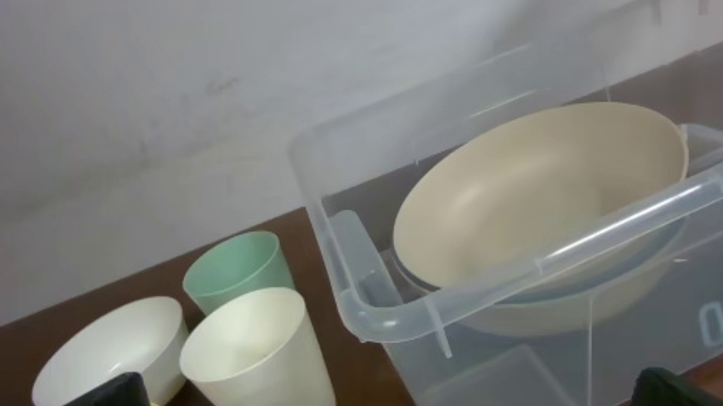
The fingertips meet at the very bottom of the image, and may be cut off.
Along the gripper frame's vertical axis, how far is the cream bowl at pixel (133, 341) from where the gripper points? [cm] down: 21.9 cm
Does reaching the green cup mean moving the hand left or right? left
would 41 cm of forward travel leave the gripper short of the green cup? no
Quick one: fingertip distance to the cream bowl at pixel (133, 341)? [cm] 42.5 cm
